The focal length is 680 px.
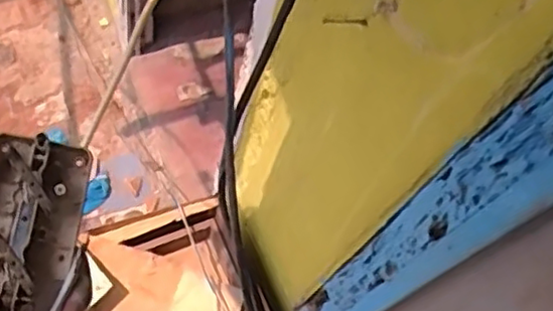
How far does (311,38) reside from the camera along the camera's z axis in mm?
915

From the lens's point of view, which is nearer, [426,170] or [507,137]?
[507,137]

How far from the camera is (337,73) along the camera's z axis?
0.902m

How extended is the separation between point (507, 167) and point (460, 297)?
0.721 feet

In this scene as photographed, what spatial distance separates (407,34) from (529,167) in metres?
0.194

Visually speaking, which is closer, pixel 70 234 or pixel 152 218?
pixel 70 234

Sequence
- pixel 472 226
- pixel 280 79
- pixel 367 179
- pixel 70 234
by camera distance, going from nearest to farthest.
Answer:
pixel 70 234 < pixel 472 226 < pixel 367 179 < pixel 280 79

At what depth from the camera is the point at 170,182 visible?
89.19 inches

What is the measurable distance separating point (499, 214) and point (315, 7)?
327 millimetres

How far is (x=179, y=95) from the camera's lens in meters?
2.482

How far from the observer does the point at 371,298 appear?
1.055 m

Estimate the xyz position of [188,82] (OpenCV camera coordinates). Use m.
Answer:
(-0.332, -0.274, 2.504)

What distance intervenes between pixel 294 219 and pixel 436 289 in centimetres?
46.2

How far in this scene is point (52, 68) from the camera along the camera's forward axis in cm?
249.0

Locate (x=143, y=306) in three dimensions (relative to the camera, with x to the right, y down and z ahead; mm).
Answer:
(-288, 327, 1429)

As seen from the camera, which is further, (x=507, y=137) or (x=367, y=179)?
(x=367, y=179)

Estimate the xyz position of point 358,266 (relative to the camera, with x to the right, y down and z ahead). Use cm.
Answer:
(11.8, 16.8, 106.2)

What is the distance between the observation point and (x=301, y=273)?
132.5cm

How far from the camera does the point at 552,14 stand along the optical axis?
1.788 feet

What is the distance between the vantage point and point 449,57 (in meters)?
0.689

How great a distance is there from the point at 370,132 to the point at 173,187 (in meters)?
1.437

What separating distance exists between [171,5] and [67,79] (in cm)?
51.1

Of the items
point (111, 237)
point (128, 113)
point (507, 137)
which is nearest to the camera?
point (507, 137)
